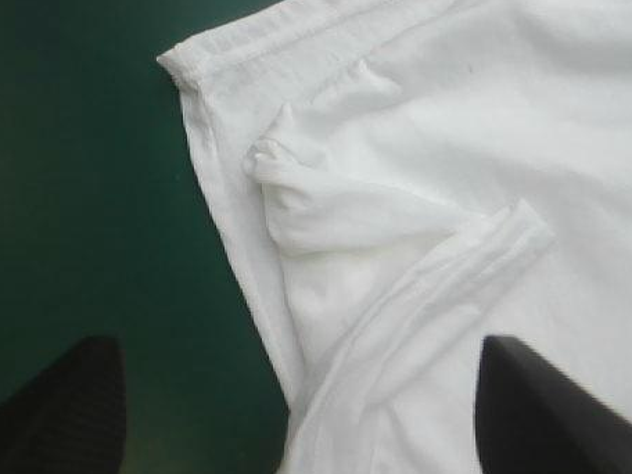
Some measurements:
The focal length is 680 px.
1. Is the crumpled sleeve at [415, 294] further left than the gripper is? Write 1 for yes and 0 for no.
0
2. I need the approach-axis distance from the fingertips to the crumpled sleeve at [415, 294]. I need it in centimeters.
around 16.0 cm
